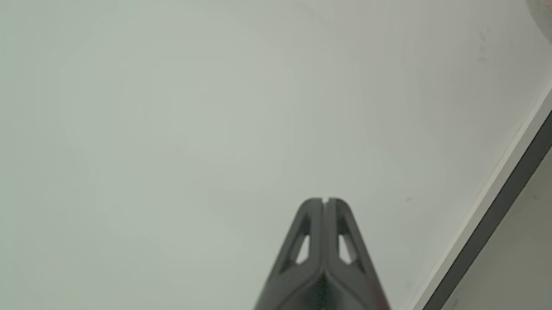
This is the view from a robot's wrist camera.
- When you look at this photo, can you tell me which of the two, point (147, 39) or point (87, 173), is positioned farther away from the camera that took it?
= point (87, 173)
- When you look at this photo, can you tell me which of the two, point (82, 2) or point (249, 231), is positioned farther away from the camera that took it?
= point (249, 231)
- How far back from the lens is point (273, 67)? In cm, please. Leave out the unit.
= 62
